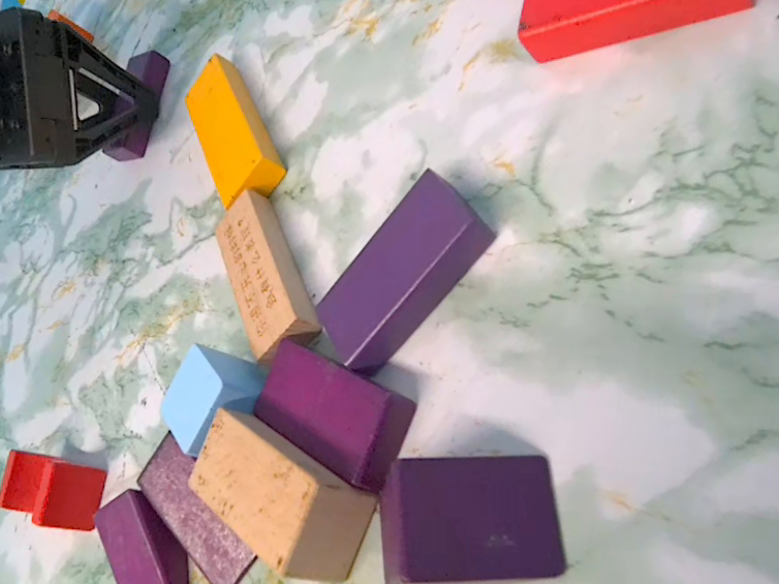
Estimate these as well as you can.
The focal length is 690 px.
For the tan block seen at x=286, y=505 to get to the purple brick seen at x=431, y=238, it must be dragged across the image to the right.
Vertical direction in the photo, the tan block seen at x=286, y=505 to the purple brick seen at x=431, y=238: up.
